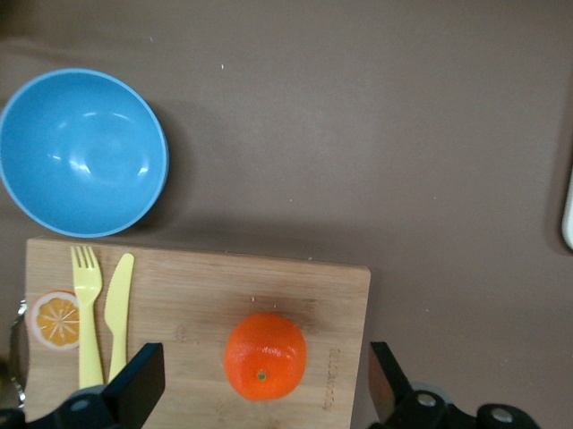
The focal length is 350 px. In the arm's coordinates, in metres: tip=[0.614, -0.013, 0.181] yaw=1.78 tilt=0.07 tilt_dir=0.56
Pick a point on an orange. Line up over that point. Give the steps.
Orange: at (265, 352)
Going straight down, the gripper lands at: (274, 252)
Gap right in the image ~ -0.008 m
Gap up in the image ~ -0.068 m
Image right, in the arm's axes = (cos(yaw), sin(yaw)) = (cos(1.78), sin(1.78)) = (-0.208, 0.978)
Image up, in the arm's axes = (-sin(yaw), cos(yaw)) = (-0.978, -0.208)
Move = gap right * image right + gap up * image up = -0.008 * (-0.208, 0.978) + (-0.068) * (-0.978, -0.208) = (0.068, 0.006) m
New position = tip + move = (0.614, -0.013) + (0.068, 0.006) = (0.682, -0.007) m
Distance to move = sqrt(0.068**2 + 0.006**2) = 0.068 m
Lined up before the move (within 0.02 m)? 0.068 >= 0.02, so no
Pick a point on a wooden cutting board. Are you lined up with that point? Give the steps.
Wooden cutting board: at (190, 295)
Going straight down, the gripper lands at: (274, 252)
Gap right in the image ~ -0.083 m
Gap up in the image ~ -0.036 m
Image right, in the arm's axes = (cos(yaw), sin(yaw)) = (cos(1.78), sin(1.78)) = (-0.208, 0.978)
Image up, in the arm's axes = (-sin(yaw), cos(yaw)) = (-0.978, -0.208)
Move = gap right * image right + gap up * image up = -0.083 * (-0.208, 0.978) + (-0.036) * (-0.978, -0.208) = (0.052, -0.074) m
New position = tip + move = (0.614, -0.013) + (0.052, -0.074) = (0.666, -0.087) m
Distance to move = sqrt(0.052**2 + (-0.074)**2) = 0.090 m
Lined up (within 0.02 m)? 0.090 >= 0.02, so no
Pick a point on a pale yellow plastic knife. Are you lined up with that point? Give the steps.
Pale yellow plastic knife: at (120, 285)
Going straight down, the gripper lands at: (274, 252)
Gap right in the image ~ -0.148 m
Gap up in the image ~ -0.024 m
Image right, in the arm's axes = (cos(yaw), sin(yaw)) = (cos(1.78), sin(1.78)) = (-0.208, 0.978)
Image up, in the arm's axes = (-sin(yaw), cos(yaw)) = (-0.978, -0.208)
Move = gap right * image right + gap up * image up = -0.148 * (-0.208, 0.978) + (-0.024) * (-0.978, -0.208) = (0.054, -0.140) m
New position = tip + move = (0.614, -0.013) + (0.054, -0.140) = (0.668, -0.153) m
Distance to move = sqrt(0.054**2 + (-0.140)**2) = 0.150 m
Lined up (within 0.02 m)? 0.150 >= 0.02, so no
